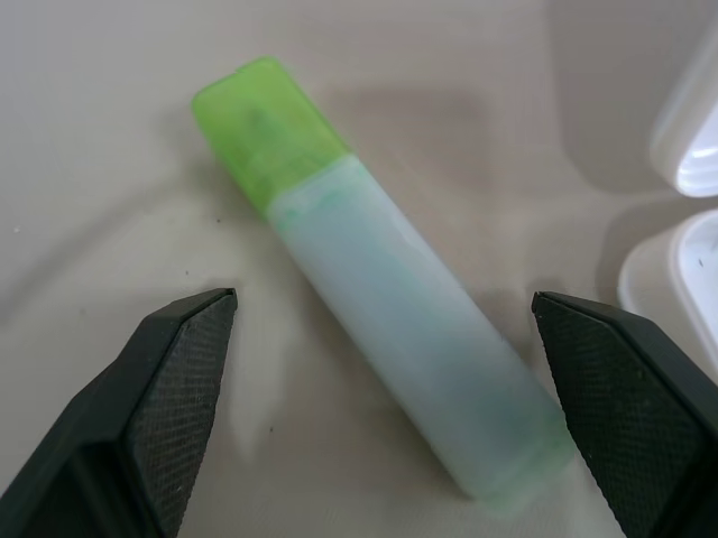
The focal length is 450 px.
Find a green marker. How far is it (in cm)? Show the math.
Location: (381, 335)
Endpoints: (234, 72), (539, 487)
Size in pixels = √((539 − 234)² + (487 − 72)²) = 515 px
True size ≈ 11.2 cm
Depth = focal length × true size ÷ size in pixels = 450 × 11.2 ÷ 515 = 9.8 cm
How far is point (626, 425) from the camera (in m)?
0.068
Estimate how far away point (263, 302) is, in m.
0.105
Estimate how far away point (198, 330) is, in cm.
7.8
